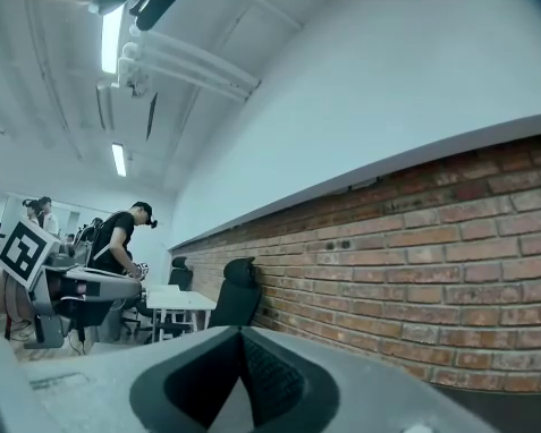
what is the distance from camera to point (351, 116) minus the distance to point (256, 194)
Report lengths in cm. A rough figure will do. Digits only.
-41
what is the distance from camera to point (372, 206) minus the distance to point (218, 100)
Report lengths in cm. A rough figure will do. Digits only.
-134
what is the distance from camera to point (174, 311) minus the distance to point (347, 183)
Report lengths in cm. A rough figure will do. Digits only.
40
